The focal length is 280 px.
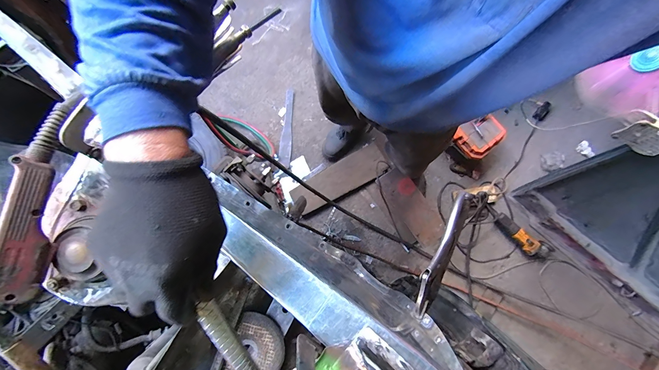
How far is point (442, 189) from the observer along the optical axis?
4.507 feet

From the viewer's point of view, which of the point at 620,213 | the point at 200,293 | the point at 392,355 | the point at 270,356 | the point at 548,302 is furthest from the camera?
the point at 548,302

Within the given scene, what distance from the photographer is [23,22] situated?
50.0cm

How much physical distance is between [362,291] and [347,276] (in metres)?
0.03

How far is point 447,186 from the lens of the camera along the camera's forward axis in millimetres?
1376

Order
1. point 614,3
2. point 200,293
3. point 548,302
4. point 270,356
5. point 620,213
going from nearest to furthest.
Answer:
point 614,3, point 200,293, point 270,356, point 620,213, point 548,302

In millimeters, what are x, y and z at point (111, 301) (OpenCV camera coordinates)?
(-276, 148, 354)

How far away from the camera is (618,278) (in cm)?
122.0

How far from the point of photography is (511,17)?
0.23 metres

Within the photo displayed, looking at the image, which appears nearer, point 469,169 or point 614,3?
point 614,3

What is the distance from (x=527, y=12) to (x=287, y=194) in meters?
1.21

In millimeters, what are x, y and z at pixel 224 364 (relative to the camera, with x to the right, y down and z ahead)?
(-135, 232, 361)

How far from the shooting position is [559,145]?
56.07 inches

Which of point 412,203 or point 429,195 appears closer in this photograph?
point 412,203

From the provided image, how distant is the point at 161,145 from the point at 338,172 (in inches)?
45.09

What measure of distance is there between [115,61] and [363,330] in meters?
0.33

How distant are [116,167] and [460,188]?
1.40m

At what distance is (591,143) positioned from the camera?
139.0cm

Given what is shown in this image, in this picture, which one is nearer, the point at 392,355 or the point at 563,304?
the point at 392,355

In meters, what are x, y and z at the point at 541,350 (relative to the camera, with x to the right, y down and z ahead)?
(0.947, 0.738, 1.253)

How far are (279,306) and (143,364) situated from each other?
0.794ft

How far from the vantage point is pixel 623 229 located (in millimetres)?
1092

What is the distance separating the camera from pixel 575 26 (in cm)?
21.9
